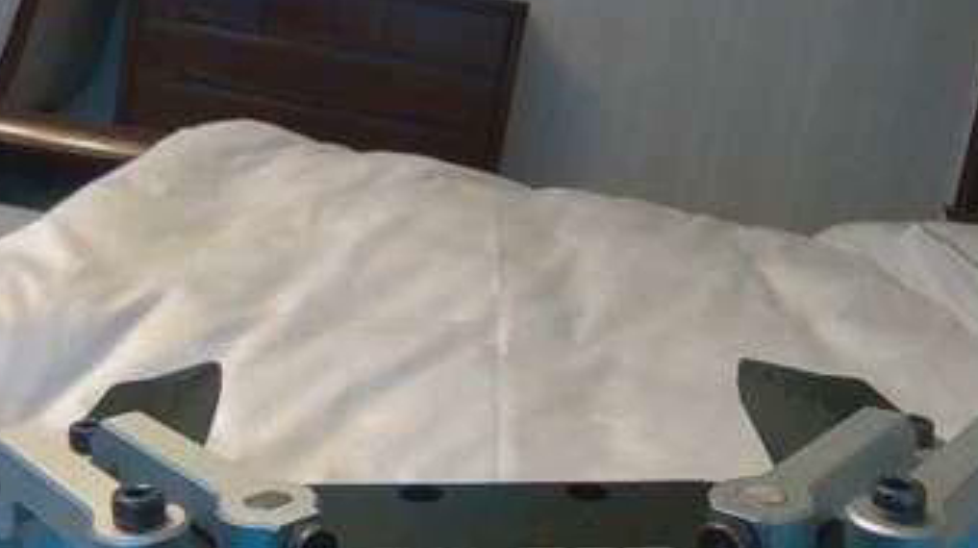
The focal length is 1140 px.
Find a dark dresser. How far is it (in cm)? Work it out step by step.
Position in the image: (347, 53)
Edges: (129, 31), (516, 77)
Size in the image = sqrt((516 - 129)^2 + (77 - 31)^2) = 390 px
Physical size: about 114.2 cm
Distance = focal length * physical size / size in the image = 1140 * 114.2 / 390 = 333.8 cm
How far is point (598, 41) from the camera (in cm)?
378.2
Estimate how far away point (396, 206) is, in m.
1.45
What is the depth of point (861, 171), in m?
3.80
